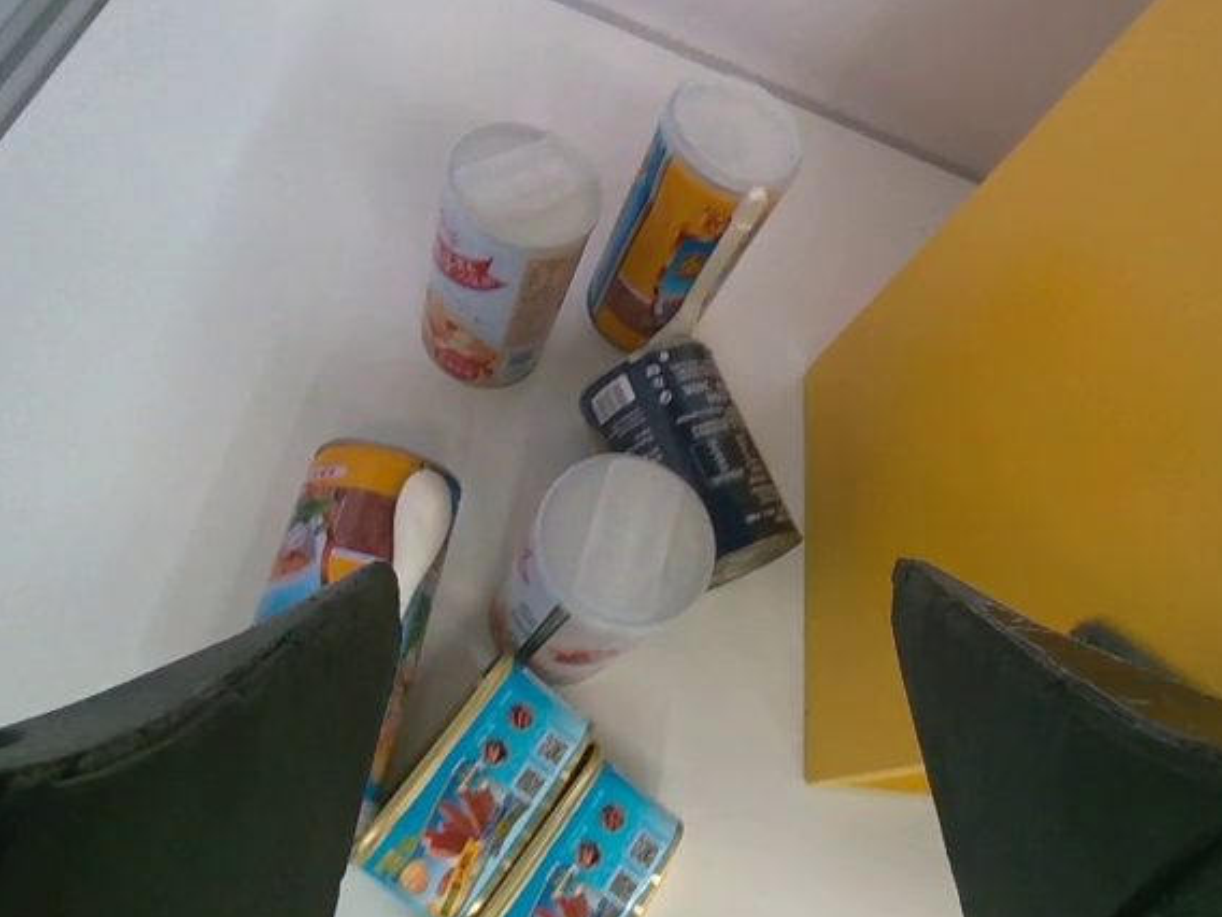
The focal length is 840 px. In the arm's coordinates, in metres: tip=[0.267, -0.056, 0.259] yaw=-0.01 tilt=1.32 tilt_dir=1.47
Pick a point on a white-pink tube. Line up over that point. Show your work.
White-pink tube: pixel (510, 252)
Going straight down, the gripper lands at: (486, 733)
Offset right in the image ≈ -0.013 m, after correcting for the viewing angle (in raw pixels, the point is right of the landing spot)
Offset up in the image ≈ 0.181 m
Image right, in the arm's axes = (cos(yaw), sin(yaw)) = (cos(-0.01), sin(-0.01)) = (1.000, -0.010)
Image up, in the arm's axes = (-sin(yaw), cos(yaw)) = (0.010, 1.000)
Move = offset right × image right + offset up × image up = -0.013 × (1.000, -0.010) + 0.181 × (0.010, 1.000) = (-0.011, 0.181) m
New position = tip + move = (0.267, -0.056) + (-0.011, 0.181) = (0.256, 0.125) m
Distance to move = √((-0.011)² + 0.181²) = 0.181 m
Lined up already (within 0.02 m)? 0.181 ≥ 0.02, so no
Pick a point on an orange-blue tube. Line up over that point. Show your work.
Orange-blue tube: pixel (693, 209)
Going straight down, the gripper lands at: (486, 733)
Offset right in the image ≈ 0.065 m
Offset up in the image ≈ 0.219 m
Image right, in the arm's axes = (cos(yaw), sin(yaw)) = (cos(-0.01), sin(-0.01)) = (1.000, -0.010)
Image up, in the arm's axes = (-sin(yaw), cos(yaw)) = (0.010, 1.000)
Move = offset right × image right + offset up × image up = 0.065 × (1.000, -0.010) + 0.219 × (0.010, 1.000) = (0.067, 0.218) m
New position = tip + move = (0.267, -0.056) + (0.067, 0.218) = (0.334, 0.162) m
Distance to move = √(0.067² + 0.218²) = 0.228 m
Lined up already (within 0.02 m)? 0.228 ≥ 0.02, so no
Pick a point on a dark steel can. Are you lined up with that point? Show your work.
Dark steel can: pixel (693, 457)
Going straight down, the gripper lands at: (486, 733)
Offset right in the image ≈ 0.080 m
Offset up in the image ≈ 0.121 m
Image right, in the arm's axes = (cos(yaw), sin(yaw)) = (cos(-0.01), sin(-0.01)) = (1.000, -0.010)
Image up, in the arm's axes = (-sin(yaw), cos(yaw)) = (0.010, 1.000)
Move = offset right × image right + offset up × image up = 0.080 × (1.000, -0.010) + 0.121 × (0.010, 1.000) = (0.081, 0.120) m
New position = tip + move = (0.267, -0.056) + (0.081, 0.120) = (0.348, 0.064) m
Distance to move = √(0.081² + 0.120²) = 0.145 m
Lined up (within 0.02 m)? 0.145 ≥ 0.02, so no
